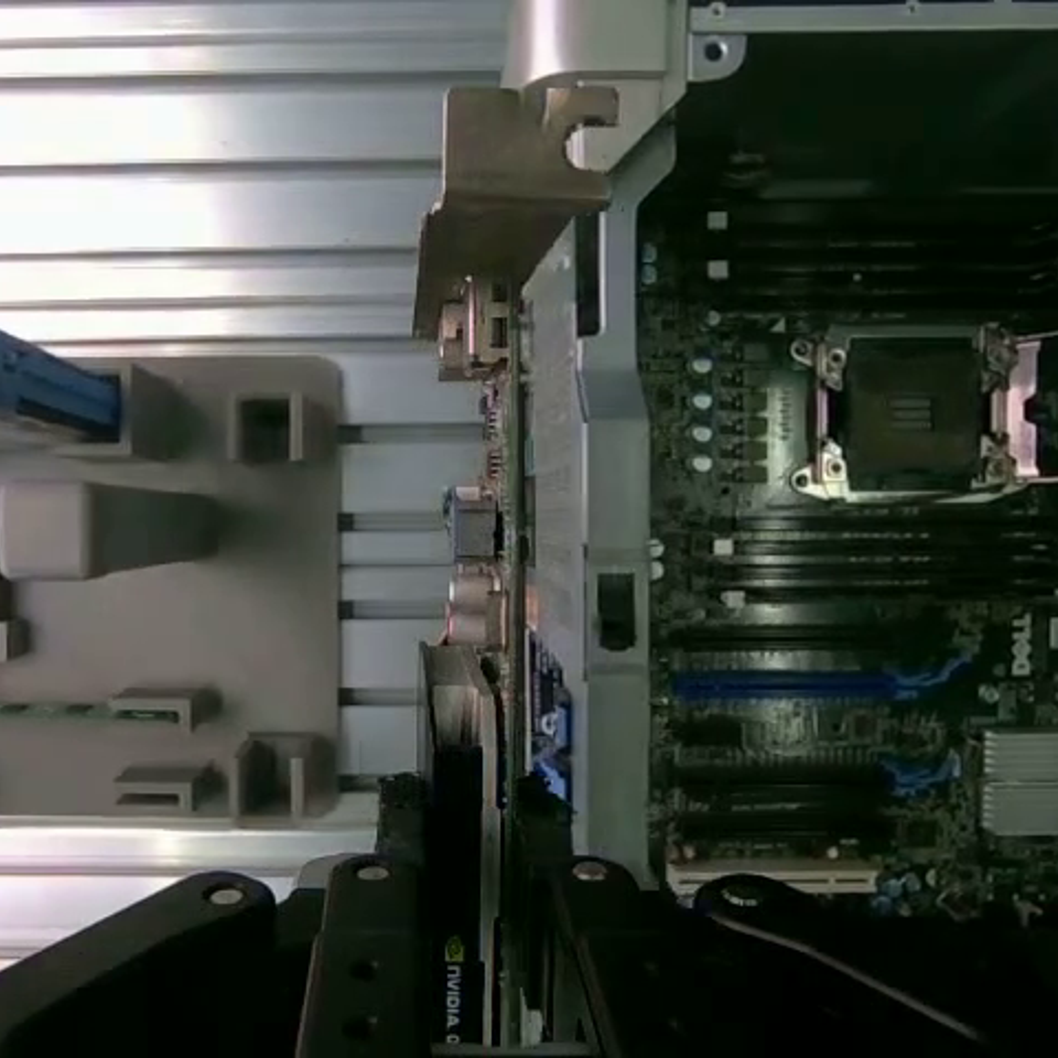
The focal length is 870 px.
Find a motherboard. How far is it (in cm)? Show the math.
Pixel: (893, 384)
Endpoints: (887, 201), (887, 913)
Span in pixels = 913 - 201 = 712 px
Real span ≈ 30.6 cm
Depth = focal length · real span / span in pixels = 870 · 30.6 / 712 = 37.4 cm
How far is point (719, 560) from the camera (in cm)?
37.2
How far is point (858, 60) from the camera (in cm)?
24.0
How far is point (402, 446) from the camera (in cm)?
39.4
